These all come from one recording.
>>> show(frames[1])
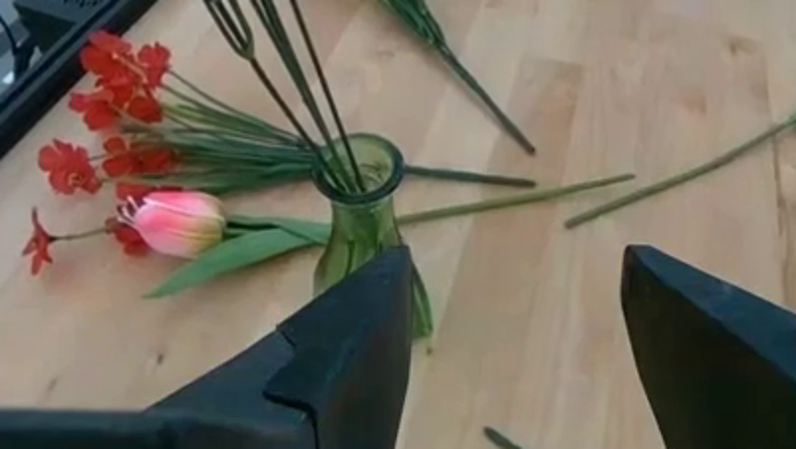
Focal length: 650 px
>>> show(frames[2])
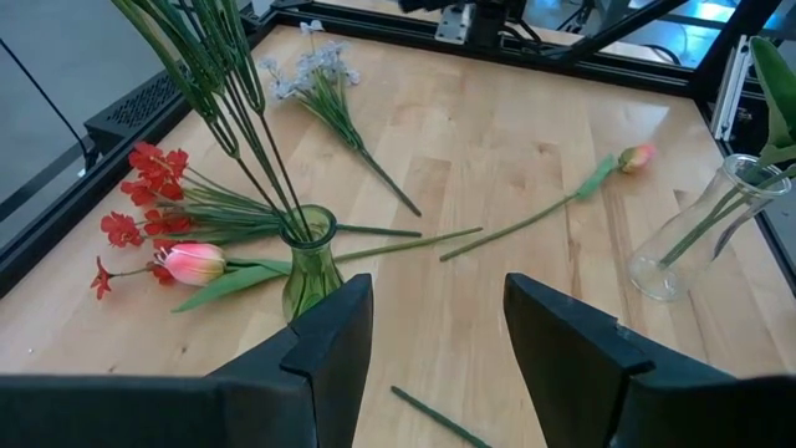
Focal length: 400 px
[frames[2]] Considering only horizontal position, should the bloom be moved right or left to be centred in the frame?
Right.
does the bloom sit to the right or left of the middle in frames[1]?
Left.
